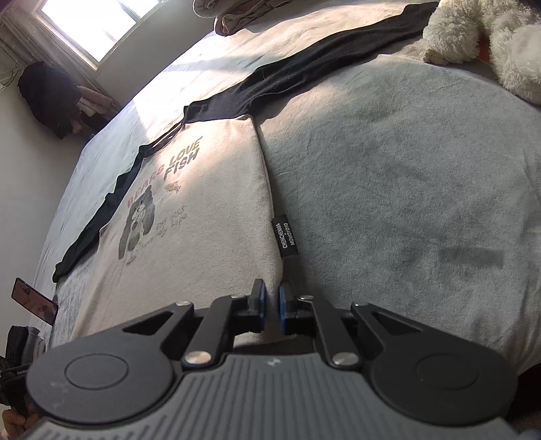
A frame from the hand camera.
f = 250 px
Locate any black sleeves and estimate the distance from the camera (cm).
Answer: column 304, row 71, 30.9 cm
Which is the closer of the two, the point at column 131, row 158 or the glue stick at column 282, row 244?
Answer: There isn't a glue stick in this view.
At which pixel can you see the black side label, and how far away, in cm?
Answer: column 286, row 236, 19.2 cm
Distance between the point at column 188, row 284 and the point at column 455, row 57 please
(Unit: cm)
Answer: ~37.9 cm
